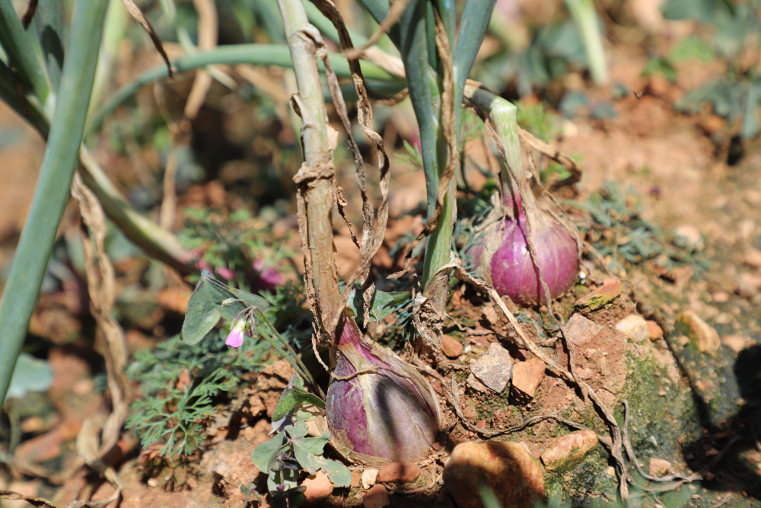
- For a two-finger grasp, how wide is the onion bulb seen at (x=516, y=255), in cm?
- 6cm.
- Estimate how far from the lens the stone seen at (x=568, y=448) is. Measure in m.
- 0.30m.
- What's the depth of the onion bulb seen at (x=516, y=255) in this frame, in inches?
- 13in.
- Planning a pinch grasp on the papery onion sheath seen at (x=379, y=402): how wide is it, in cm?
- 5cm.
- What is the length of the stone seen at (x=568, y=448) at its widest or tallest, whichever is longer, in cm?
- 3cm.
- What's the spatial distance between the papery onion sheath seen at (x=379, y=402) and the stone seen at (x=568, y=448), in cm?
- 10cm.
